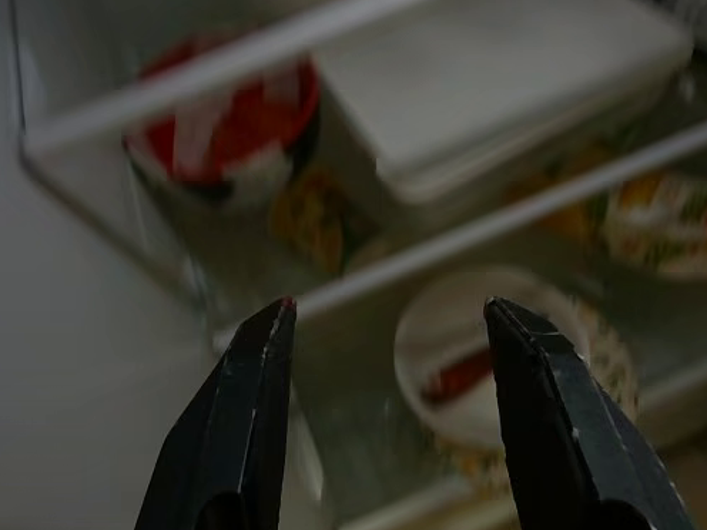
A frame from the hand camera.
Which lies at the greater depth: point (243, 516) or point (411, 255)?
point (411, 255)
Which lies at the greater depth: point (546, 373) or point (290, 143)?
point (290, 143)
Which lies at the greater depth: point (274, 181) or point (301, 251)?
point (301, 251)
